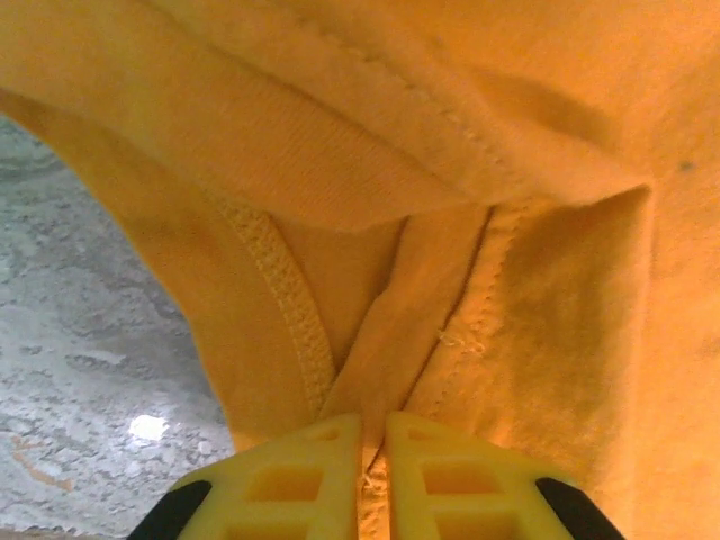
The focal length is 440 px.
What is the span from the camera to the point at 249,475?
0.216 ft

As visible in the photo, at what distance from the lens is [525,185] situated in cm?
7.2

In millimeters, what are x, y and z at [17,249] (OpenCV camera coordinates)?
(-64, -4, 81)

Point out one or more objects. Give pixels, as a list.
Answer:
- t-shirt [528,135]

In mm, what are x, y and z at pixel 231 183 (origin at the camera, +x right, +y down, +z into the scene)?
(-22, -15, 74)

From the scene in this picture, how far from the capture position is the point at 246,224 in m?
0.081

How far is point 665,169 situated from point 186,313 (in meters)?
0.096

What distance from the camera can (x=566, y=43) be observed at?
0.074 meters

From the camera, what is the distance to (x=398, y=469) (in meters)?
0.066

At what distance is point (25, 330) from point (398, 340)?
2.87 inches

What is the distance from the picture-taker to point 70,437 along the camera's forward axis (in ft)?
0.302

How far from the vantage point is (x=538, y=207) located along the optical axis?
0.084 meters

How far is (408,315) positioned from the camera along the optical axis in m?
0.087

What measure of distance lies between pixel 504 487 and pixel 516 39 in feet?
0.231
